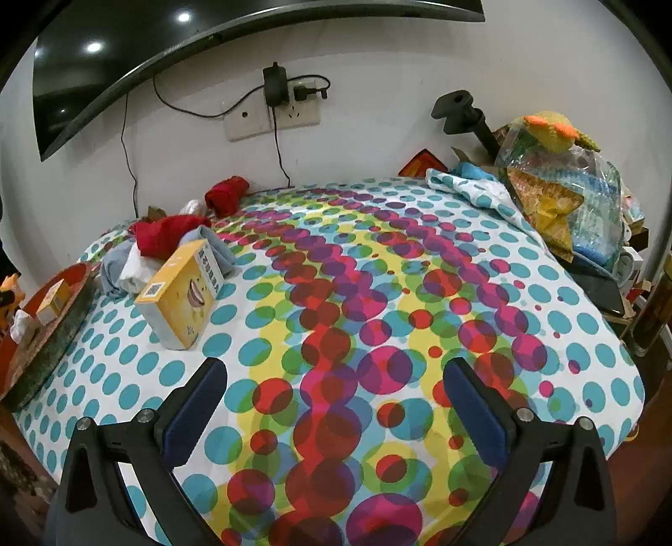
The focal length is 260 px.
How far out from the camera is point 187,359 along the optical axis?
167mm

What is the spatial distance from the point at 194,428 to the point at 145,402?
113mm

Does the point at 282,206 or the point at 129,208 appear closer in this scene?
the point at 282,206

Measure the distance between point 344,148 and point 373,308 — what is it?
334 millimetres

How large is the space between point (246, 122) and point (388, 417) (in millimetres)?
457

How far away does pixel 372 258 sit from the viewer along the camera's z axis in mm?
236

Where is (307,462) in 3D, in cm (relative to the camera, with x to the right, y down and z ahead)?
(-1.3, 8.8, 10.7)

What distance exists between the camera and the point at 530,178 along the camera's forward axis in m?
0.241

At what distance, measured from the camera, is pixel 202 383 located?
84 mm

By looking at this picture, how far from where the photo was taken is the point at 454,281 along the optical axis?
0.197 meters

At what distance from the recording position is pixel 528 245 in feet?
0.730

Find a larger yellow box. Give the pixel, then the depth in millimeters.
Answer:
[180,293], 172 millimeters

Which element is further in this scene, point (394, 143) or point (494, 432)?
point (394, 143)

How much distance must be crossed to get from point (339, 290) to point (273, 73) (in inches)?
13.67

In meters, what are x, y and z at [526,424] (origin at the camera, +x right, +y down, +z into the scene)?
(0.060, 0.043, 0.055)

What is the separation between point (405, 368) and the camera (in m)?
0.143

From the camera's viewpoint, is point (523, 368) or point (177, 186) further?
point (177, 186)

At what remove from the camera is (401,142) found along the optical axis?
391 mm
